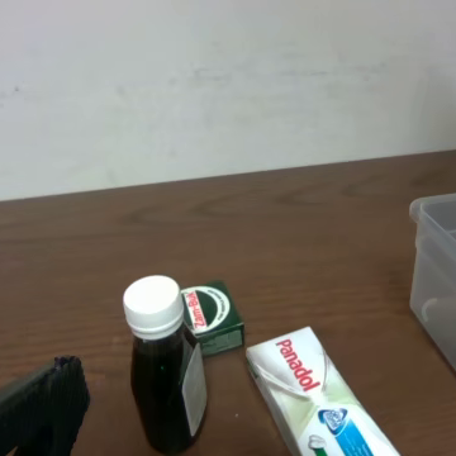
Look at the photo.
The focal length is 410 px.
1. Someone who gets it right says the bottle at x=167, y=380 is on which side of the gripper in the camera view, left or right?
left
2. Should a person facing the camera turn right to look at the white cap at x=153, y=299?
yes
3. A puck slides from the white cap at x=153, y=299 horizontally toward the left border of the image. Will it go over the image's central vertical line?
no
